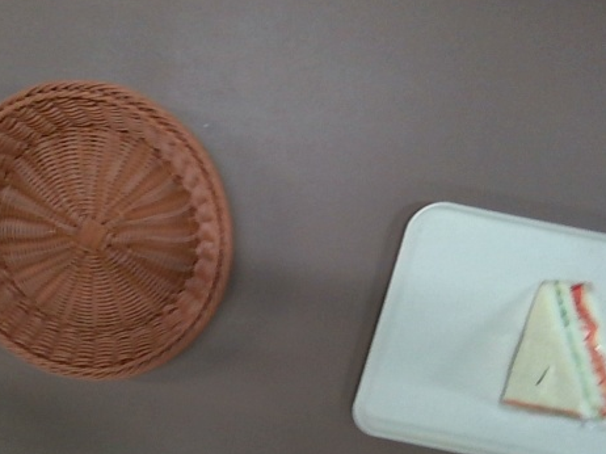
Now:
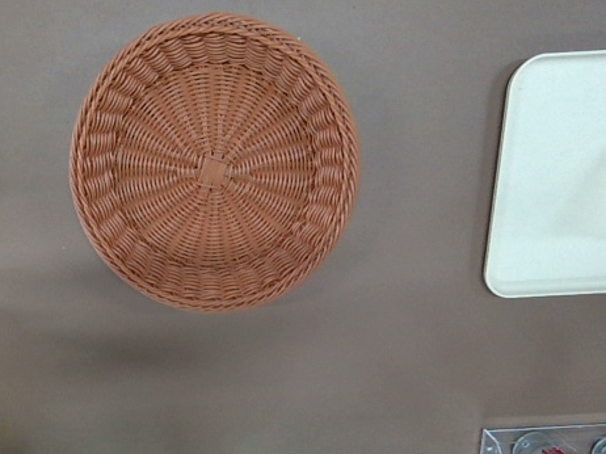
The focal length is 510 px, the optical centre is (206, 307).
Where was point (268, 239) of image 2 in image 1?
[137, 314]
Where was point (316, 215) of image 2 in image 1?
[185, 303]
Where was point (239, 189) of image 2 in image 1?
[115, 258]
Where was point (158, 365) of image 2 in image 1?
[8, 409]
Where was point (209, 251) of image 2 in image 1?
[76, 311]
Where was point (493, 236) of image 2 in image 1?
[370, 369]
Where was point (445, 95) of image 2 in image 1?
[344, 217]
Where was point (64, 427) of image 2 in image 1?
out of view
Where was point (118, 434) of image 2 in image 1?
out of view
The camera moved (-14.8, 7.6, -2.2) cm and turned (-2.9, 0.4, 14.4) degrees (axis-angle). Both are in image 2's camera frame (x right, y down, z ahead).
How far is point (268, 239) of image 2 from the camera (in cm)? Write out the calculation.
Same point in image 1: (137, 314)
Lens distortion: small
Without the rotation = (137, 314) rotated by (2.9, -0.4, -14.4) degrees = (134, 306)
Disparity in x = 134 - 268 = -134 px
Pixels from centre = 134 - 206 = -72 px
Depth = (focal length · move right - pixels from centre · move ahead) / disparity = (510 · (-14.8) - (-72) · (-2.2)) / (-134) = (-7548 - 158.4) / (-134) = -7706.4 / (-134) = 57.5 cm
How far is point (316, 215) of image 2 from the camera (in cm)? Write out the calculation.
Same point in image 1: (185, 303)
Lens distortion: small
Without the rotation = (185, 303) rotated by (2.9, -0.4, -14.4) degrees = (178, 283)
Disparity in x = 178 - 316 = -138 px
Pixels from centre = 178 - 206 = -28 px
Depth = (focal length · move right - pixels from centre · move ahead) / disparity = (510 · (-14.8) - (-28) · (-2.2)) / (-138) = (-7548 - 61.6) / (-138) = -7609.6 / (-138) = 55.1 cm
